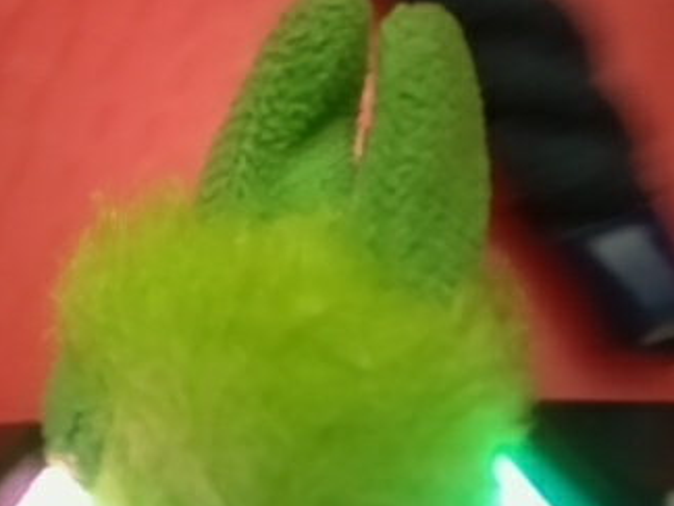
(1) what is distance of point x=546, y=136 to the camera
No need to be exact. Spell it out.
Solution: eight centimetres
(2) How far away does point x=579, y=259 sit from the point where this was shot? No need to be exact. Spell it out.
Solution: eight centimetres
(3) Is distance camera to point x=254, y=3 smaller than 14 centimetres? (yes/no)
Solution: yes
(4) So how far away from us is point x=57, y=30 in this picture? No need to be exact. Spell it out.
Solution: nine centimetres
(5) Give the depth of point x=552, y=138 relative to the camera. No need to be exact. Spell it out.
Solution: eight centimetres
(6) What distance separates point x=566, y=352 from the camera? No need to be exact. Spell it out.
Solution: eight centimetres
